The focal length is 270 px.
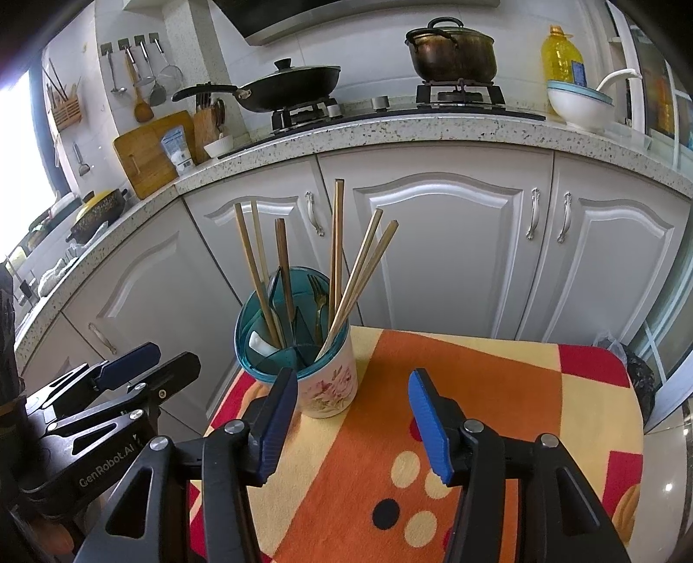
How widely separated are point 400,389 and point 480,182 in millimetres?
372

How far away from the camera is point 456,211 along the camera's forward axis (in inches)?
17.76

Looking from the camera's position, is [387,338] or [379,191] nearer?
[387,338]

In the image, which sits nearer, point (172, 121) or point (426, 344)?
point (426, 344)

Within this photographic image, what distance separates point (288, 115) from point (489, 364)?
2.457 ft

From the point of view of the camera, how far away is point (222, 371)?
850 mm

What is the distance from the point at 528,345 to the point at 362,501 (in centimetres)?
28.5

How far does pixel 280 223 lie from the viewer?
264 mm

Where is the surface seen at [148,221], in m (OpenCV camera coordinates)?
(-0.523, -0.225, 0.524)

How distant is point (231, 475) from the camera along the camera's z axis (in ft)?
0.181

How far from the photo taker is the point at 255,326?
0.283 metres

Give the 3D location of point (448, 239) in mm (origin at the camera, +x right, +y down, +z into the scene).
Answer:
(201, -136, 501)

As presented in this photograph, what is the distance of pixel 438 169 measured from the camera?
404 mm

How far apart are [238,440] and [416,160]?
0.472 metres

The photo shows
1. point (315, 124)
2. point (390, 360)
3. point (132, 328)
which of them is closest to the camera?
point (390, 360)

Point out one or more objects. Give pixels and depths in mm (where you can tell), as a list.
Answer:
- oil bottle [561, 56]
- pot [453, 54]
- bowl [578, 104]
- white floral utensil holder [334, 386]: 256 mm
- white ceramic spoon [260, 342]: 234 mm
- speckled counter [390, 130]: 359 mm

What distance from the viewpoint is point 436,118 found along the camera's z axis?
1.052 feet

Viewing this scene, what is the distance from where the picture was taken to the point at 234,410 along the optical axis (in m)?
0.336
